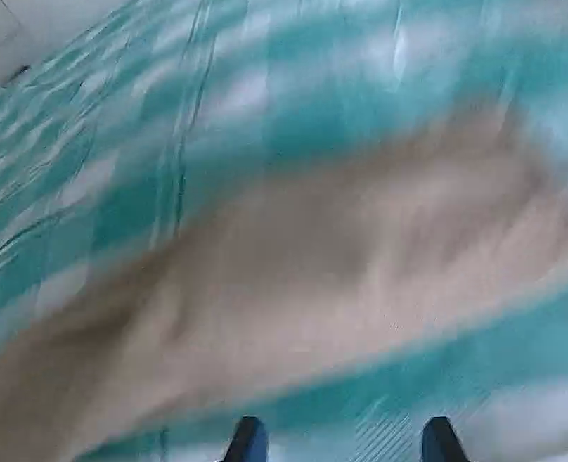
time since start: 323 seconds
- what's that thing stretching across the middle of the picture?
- a blurry tan piece of fabric
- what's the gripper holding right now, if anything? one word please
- nothing
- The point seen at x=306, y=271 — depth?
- 278 millimeters
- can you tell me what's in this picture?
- a blurry view of a crumpled tan cloth lying on a teal and white checked fabric, with two dark gripper tips at the bottom edge.
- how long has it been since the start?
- 323 seconds
